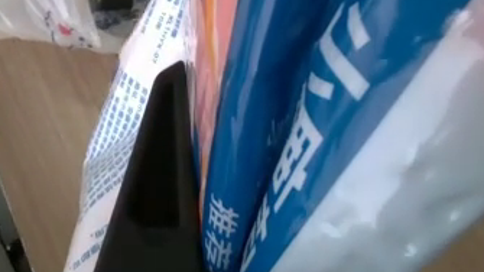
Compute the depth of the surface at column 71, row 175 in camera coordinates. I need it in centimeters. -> 38.0
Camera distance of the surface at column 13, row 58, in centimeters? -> 40.9
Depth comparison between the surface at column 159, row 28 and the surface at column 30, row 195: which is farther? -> surface at column 30, row 195
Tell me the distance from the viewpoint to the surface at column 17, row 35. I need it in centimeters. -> 38.9
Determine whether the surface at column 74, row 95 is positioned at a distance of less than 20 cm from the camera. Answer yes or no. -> No.
